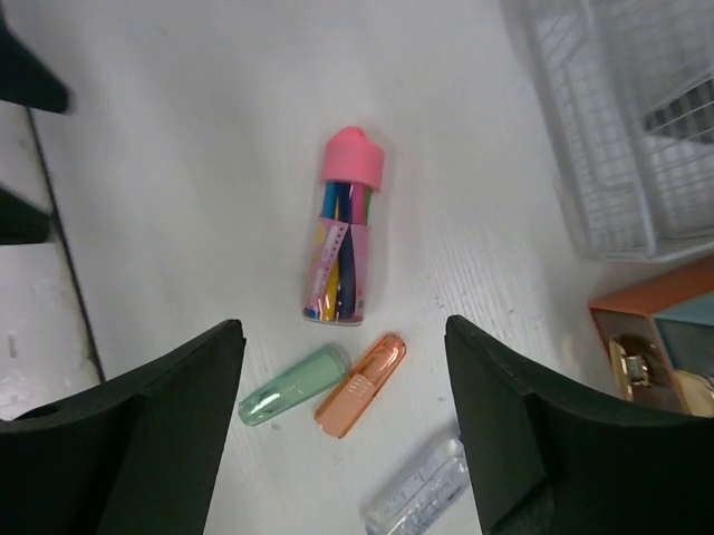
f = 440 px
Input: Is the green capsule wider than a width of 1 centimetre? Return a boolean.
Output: True
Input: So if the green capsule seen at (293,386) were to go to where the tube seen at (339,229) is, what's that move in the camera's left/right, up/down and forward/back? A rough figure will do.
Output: 3 centimetres right, then 11 centimetres up, then 3 centimetres back.
